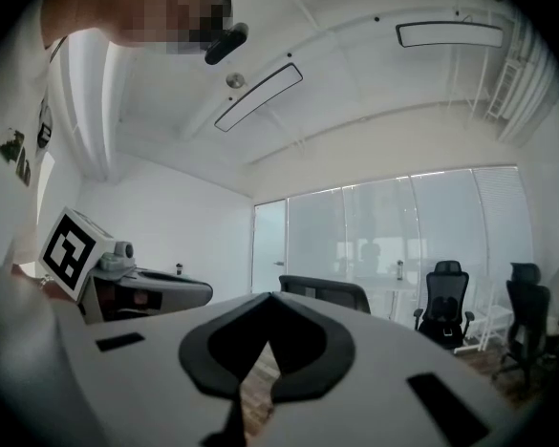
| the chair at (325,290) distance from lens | 0.4 metres |
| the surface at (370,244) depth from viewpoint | 1.9 metres |
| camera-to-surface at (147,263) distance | 1.7 metres |
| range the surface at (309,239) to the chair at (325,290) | 2.2 metres |
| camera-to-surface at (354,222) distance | 2.1 metres |
